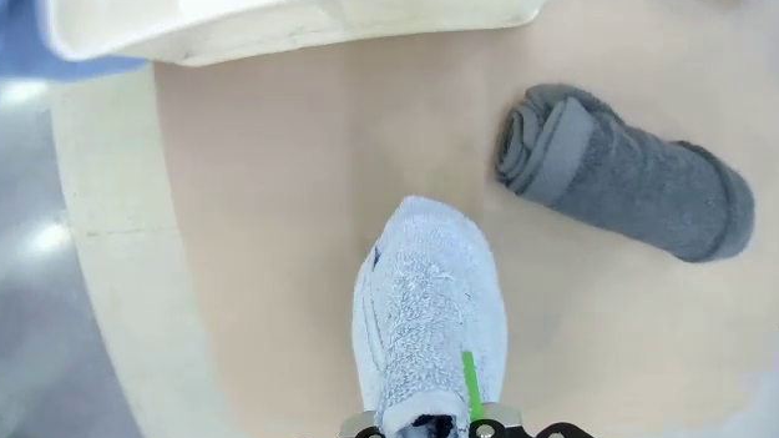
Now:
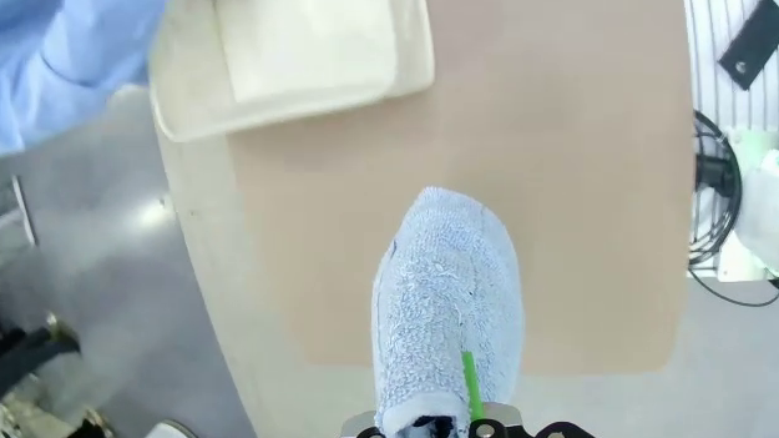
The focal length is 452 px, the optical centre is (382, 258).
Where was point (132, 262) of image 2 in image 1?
[24, 288]
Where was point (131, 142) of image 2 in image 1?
[26, 145]
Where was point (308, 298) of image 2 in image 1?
[277, 362]
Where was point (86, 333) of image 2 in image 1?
out of view
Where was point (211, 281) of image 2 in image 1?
[111, 312]
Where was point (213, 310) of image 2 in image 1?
[114, 346]
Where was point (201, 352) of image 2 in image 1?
[102, 393]
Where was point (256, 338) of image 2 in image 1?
[164, 379]
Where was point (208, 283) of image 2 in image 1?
[108, 315]
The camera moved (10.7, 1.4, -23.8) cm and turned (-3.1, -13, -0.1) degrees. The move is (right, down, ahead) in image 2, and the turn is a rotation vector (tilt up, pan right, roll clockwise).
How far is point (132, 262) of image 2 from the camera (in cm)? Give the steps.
In image 1: (24, 288)
Lens distortion: too large to triangulate
Depth ≈ 211.1 cm
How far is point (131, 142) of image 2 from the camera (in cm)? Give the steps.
In image 1: (26, 145)
Lens distortion: too large to triangulate
Depth ≈ 179.5 cm
